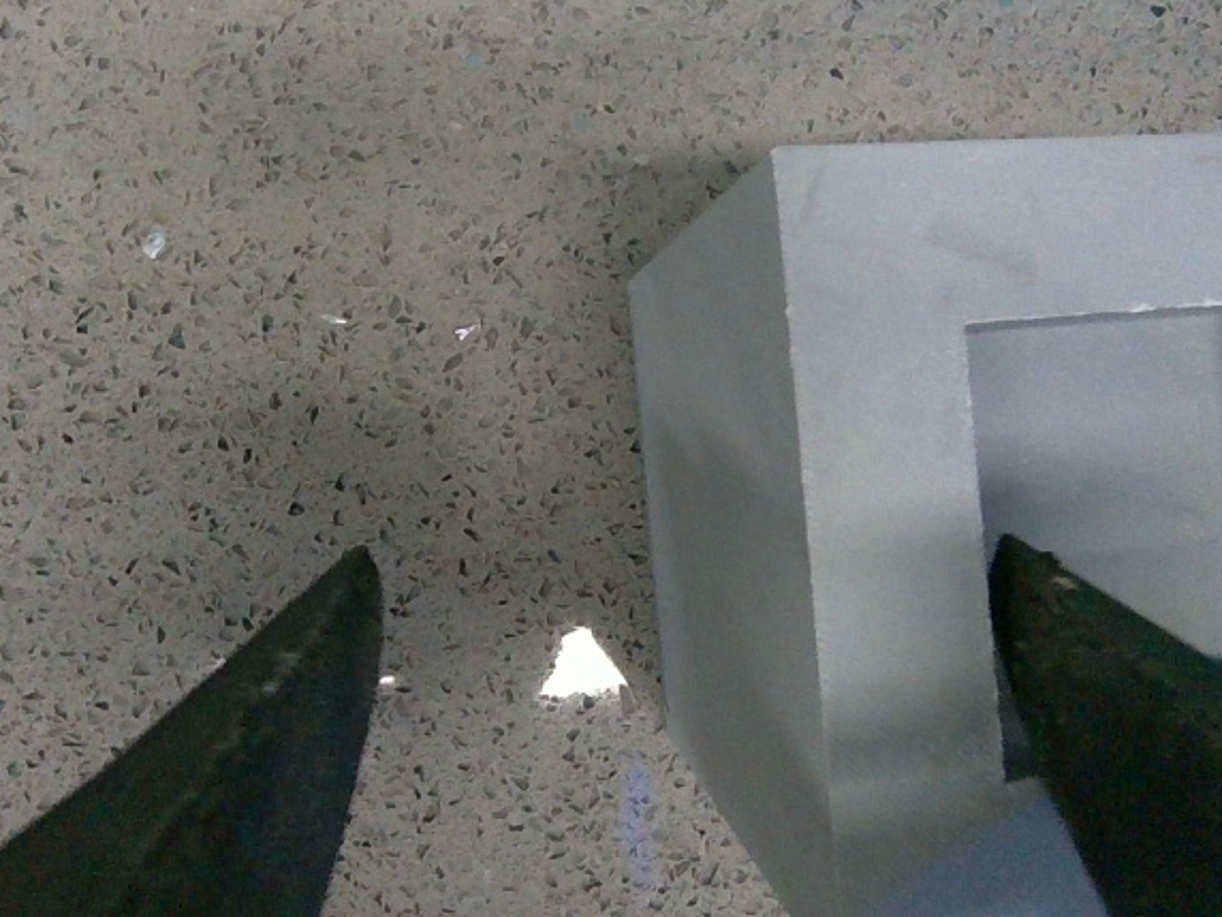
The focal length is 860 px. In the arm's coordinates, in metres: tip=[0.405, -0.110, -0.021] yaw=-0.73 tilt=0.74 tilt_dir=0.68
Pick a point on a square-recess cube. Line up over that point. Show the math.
Square-recess cube: pixel (913, 351)
Going straight down, the gripper lands at: (591, 579)
Gap right in the image ≈ 0.020 m
Gap up in the image ≈ 0.023 m
Image right, in the arm's axes = (cos(yaw), sin(yaw)) = (cos(-0.73), sin(-0.73)) = (0.745, -0.667)
Image up, in the arm's axes = (-sin(yaw), cos(yaw)) = (0.667, 0.745)
Move = gap right · image right + gap up · image up = 0.020 · (0.745, -0.667) + 0.023 · (0.667, 0.745) = (0.030, 0.004) m
Target = tip + move = (0.405, -0.110) + (0.030, 0.004) = (0.435, -0.106) m
Length of the move = √(0.030² + 0.004²) = 0.030 m
Lined up before moving (within 0.02 m)? 0.030 ≥ 0.02, so no
